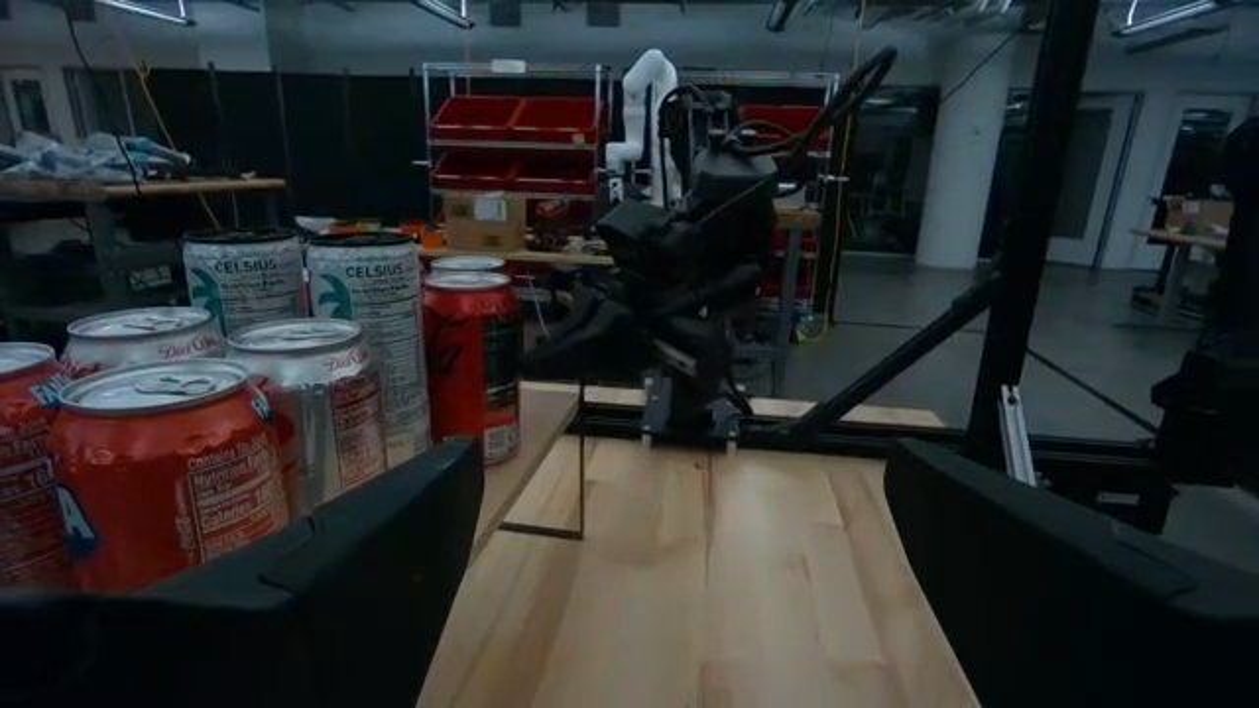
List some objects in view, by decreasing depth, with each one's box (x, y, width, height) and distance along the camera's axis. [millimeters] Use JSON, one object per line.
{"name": "cardboard box", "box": [1165, 197, 68, 39], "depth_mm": 4392}
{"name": "red storage bin", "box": [433, 151, 84, 40], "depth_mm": 3715}
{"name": "red storage bin", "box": [515, 155, 81, 40], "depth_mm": 3715}
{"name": "red storage bin", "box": [431, 96, 90, 44], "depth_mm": 3688}
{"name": "red storage bin", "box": [511, 98, 87, 48], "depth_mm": 3677}
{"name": "cardboard box", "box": [445, 193, 82, 59], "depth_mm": 2776}
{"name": "red soda can", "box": [423, 271, 100, 193], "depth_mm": 389}
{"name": "silver soda can", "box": [183, 228, 124, 106], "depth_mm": 332}
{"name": "silver soda can", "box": [307, 234, 124, 234], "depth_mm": 329}
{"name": "silver soda can", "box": [61, 307, 165, 73], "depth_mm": 271}
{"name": "silver soda can", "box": [228, 319, 160, 198], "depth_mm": 266}
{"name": "red soda can", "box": [49, 360, 238, 232], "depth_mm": 202}

